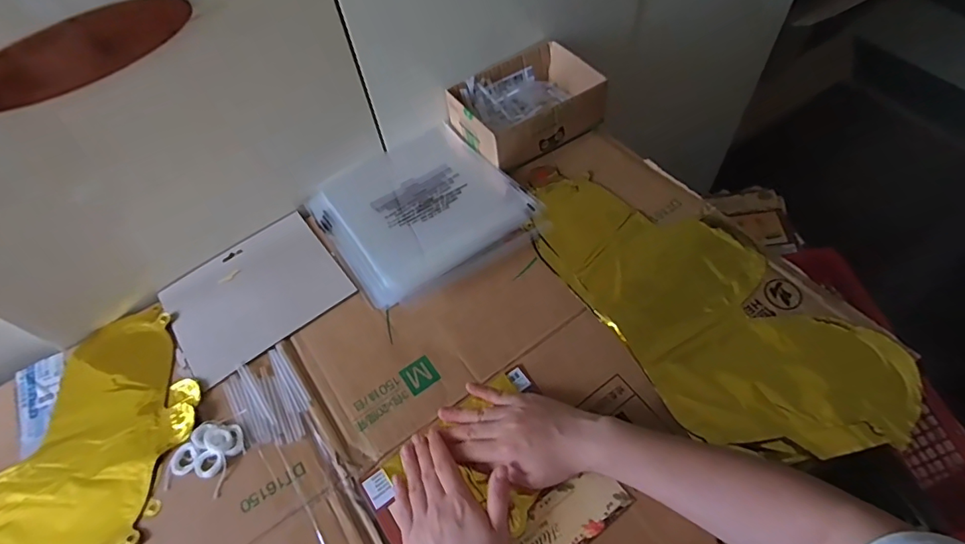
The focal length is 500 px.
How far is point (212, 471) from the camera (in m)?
0.474
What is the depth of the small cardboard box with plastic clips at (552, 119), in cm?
67.9
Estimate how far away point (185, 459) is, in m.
0.483
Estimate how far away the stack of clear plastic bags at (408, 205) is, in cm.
63.6
